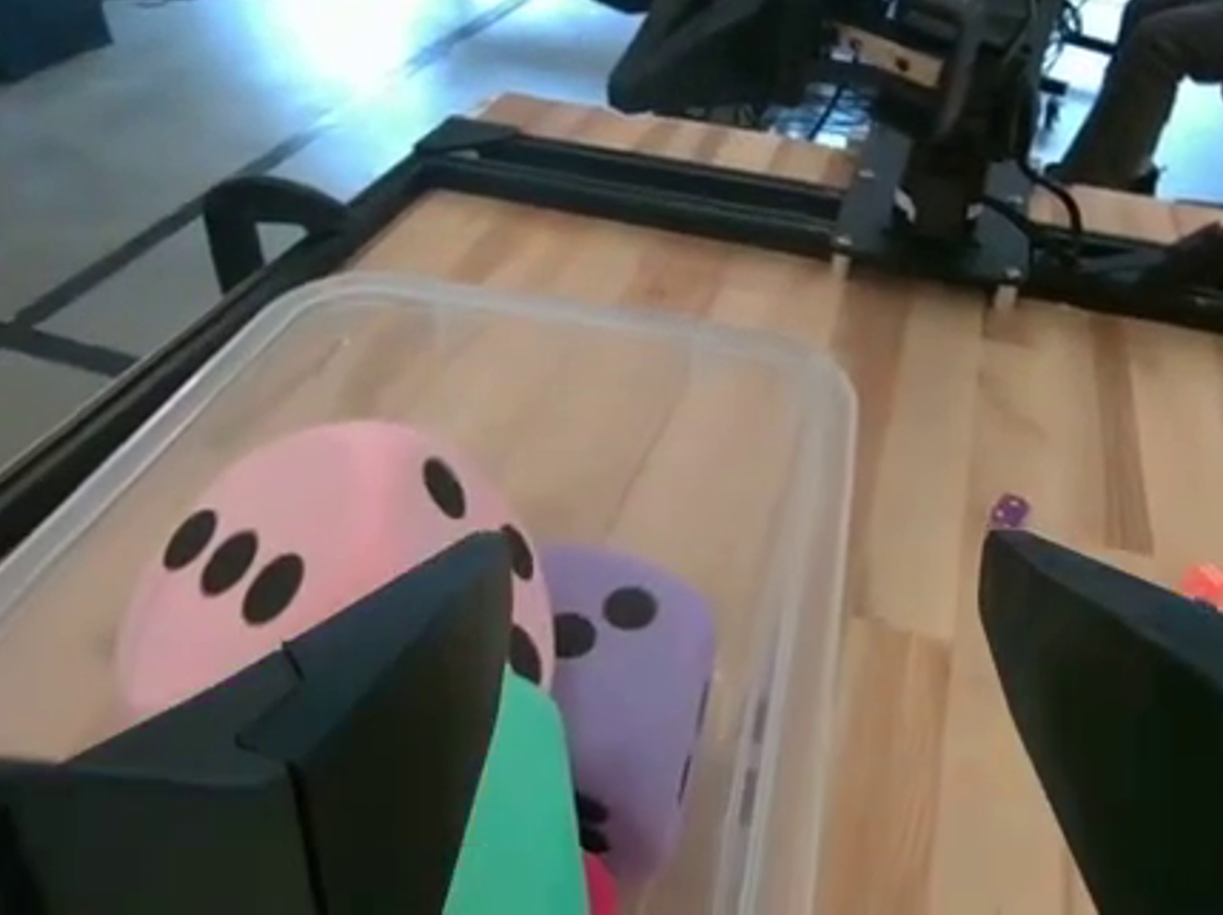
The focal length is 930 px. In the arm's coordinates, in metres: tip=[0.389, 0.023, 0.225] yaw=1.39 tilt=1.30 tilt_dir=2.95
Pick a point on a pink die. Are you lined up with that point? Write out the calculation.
Pink die: pixel (349, 500)
Spot straight below the gripper: below the picture
Offset right in the picture ≈ -0.082 m
Offset up in the picture ≈ 0.081 m
Picture right, in the arm's axes = (cos(yaw), sin(yaw)) = (cos(1.39), sin(1.39)) = (0.180, 0.984)
Picture up, in the arm's axes = (-sin(yaw), cos(yaw)) = (-0.984, 0.180)
Move = offset right · picture right + offset up · picture up = -0.082 · (0.180, 0.984) + 0.081 · (-0.984, 0.180) = (-0.094, -0.066) m
New position = tip + move = (0.389, 0.023) + (-0.094, -0.066) = (0.295, -0.043) m
Distance to move = √((-0.094)² + (-0.066)²) = 0.115 m
Lined up (within 0.02 m)? 0.115 ≥ 0.02, so no
